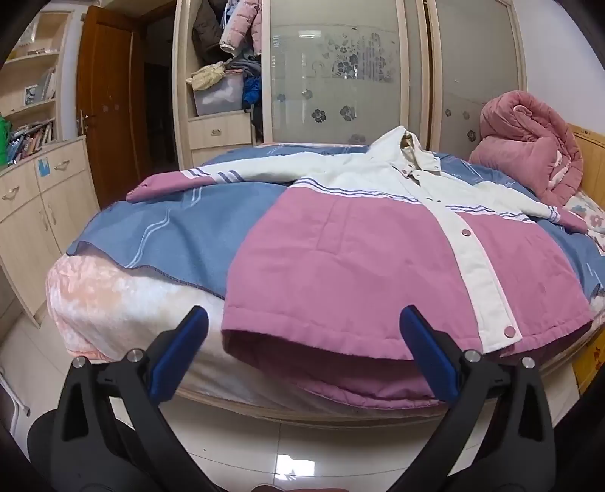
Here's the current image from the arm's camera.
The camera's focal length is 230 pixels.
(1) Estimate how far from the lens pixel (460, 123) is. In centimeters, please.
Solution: 105.8 centimeters
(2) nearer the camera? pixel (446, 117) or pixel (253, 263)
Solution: pixel (253, 263)
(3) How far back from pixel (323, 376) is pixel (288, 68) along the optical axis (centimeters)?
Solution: 83.5 centimeters
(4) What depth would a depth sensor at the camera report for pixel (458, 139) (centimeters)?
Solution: 111.7 centimeters
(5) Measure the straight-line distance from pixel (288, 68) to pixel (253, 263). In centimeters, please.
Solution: 125.5 centimeters
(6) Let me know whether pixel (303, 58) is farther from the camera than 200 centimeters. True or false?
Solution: false
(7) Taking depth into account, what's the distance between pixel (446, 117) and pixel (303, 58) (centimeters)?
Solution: 90.5 centimeters
